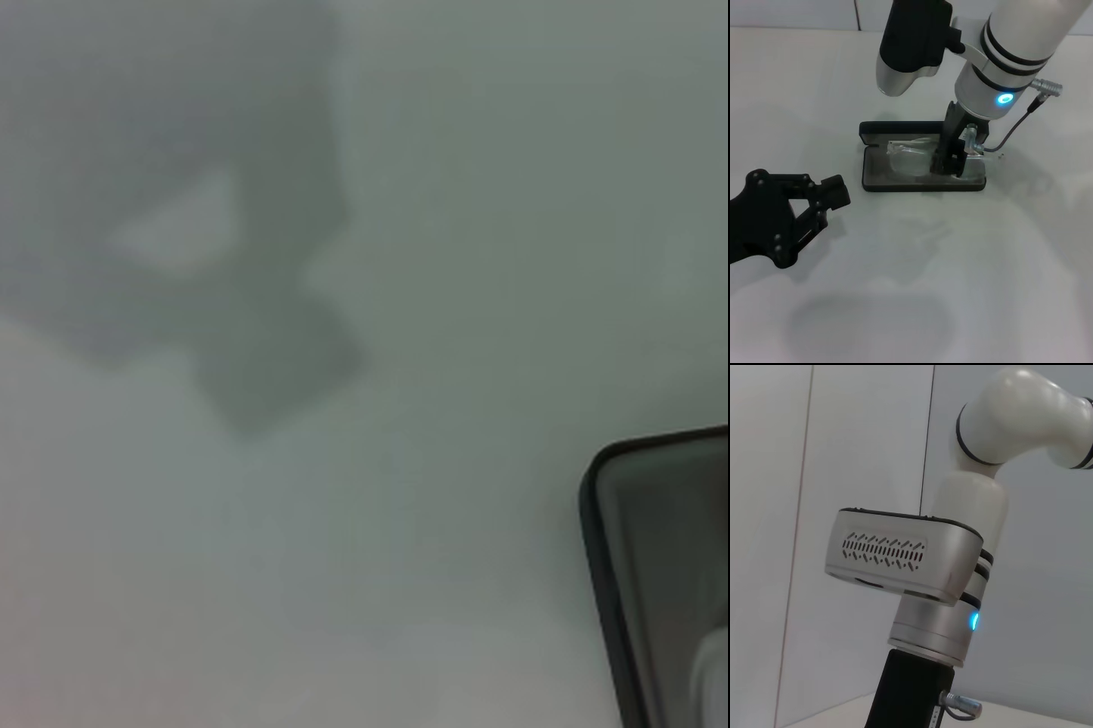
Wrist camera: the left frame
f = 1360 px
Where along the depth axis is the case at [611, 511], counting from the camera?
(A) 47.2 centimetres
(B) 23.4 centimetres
B
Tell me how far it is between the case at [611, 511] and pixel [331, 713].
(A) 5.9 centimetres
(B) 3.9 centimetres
A
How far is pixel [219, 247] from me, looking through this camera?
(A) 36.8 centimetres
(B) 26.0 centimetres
B
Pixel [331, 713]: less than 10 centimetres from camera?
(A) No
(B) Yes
A
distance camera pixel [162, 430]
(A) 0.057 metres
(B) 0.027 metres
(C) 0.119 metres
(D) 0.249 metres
D
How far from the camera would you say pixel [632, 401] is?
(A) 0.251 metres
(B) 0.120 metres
A
